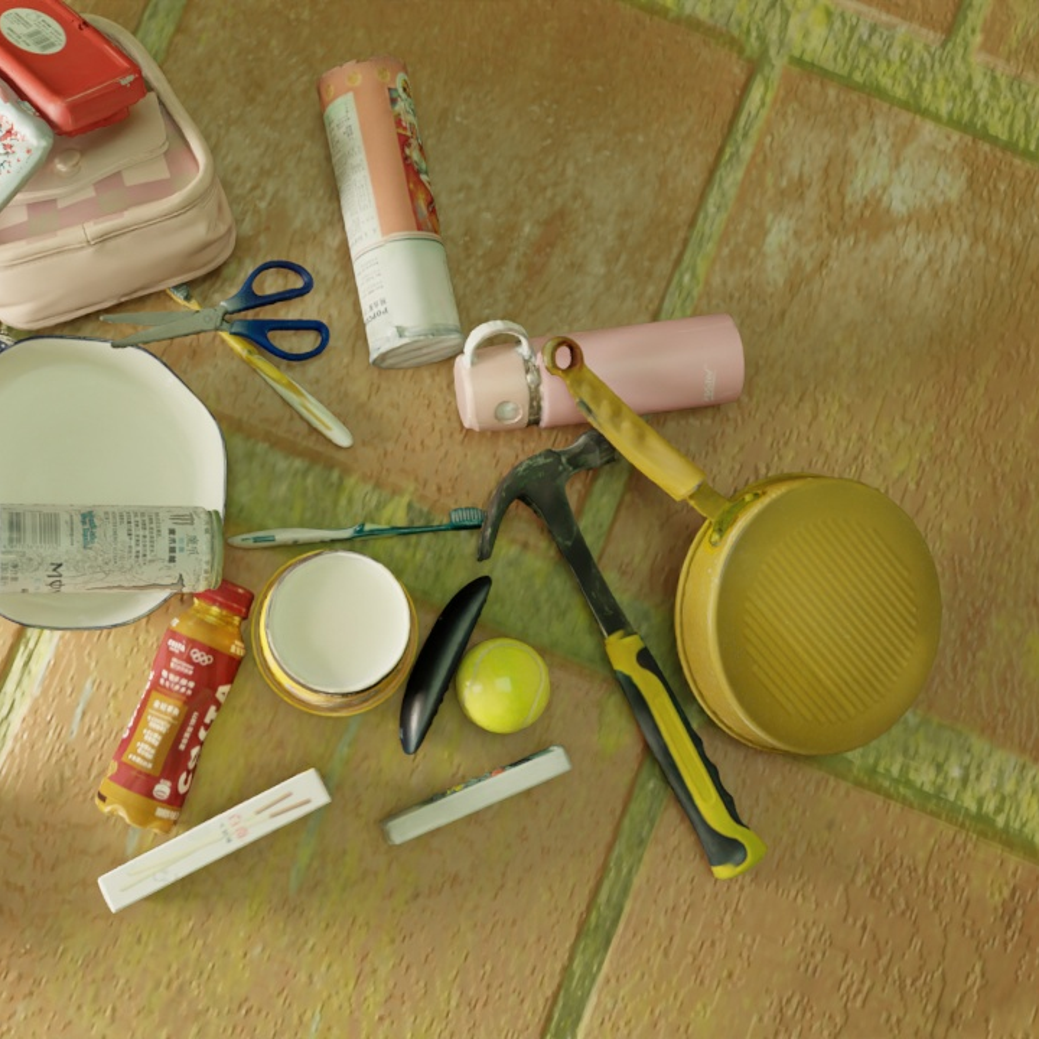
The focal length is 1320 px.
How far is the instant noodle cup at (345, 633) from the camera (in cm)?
89.2
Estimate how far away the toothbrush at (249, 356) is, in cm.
96.6
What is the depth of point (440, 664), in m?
0.909
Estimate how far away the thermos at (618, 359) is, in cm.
94.3
